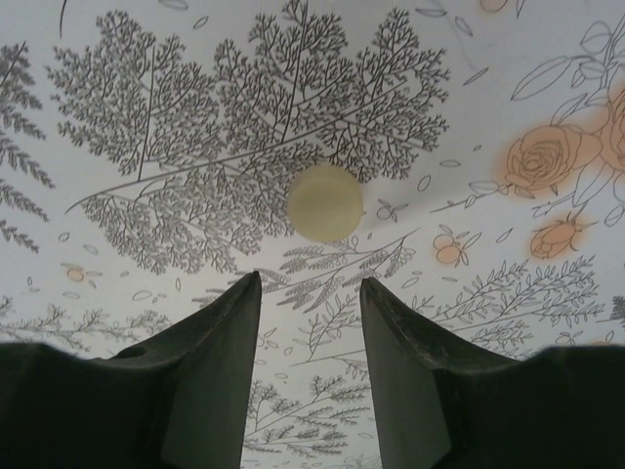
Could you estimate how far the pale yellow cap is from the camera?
14.7 cm
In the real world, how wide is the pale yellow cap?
2.9 cm
